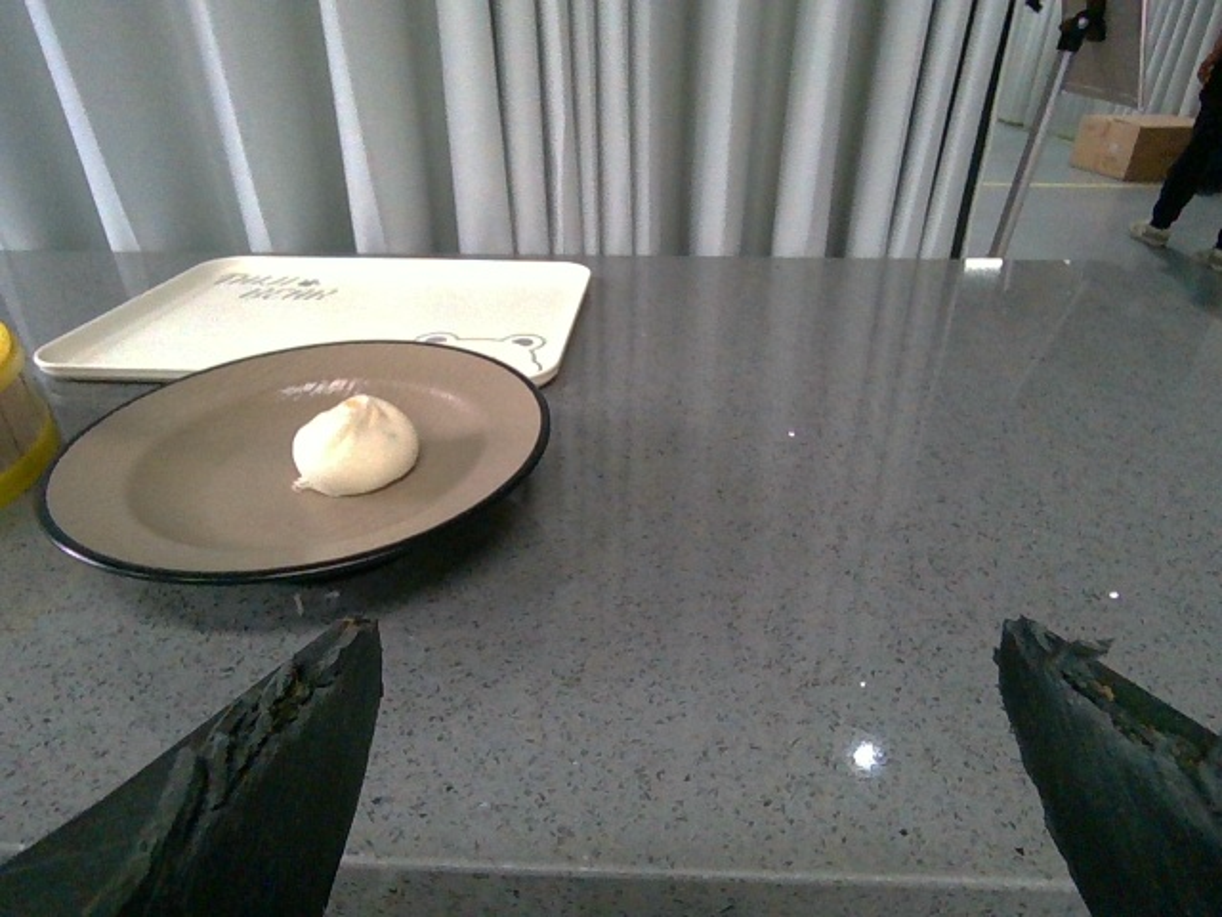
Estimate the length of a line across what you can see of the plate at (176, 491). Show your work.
Real size ≈ 21.2 cm
Edge pixels: (40, 500), (548, 427)
Size in pixels = √((548 − 40)² + (500 − 427)²) = 513 px
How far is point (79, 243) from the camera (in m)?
0.853
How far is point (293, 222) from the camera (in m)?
0.810
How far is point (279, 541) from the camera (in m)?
0.320
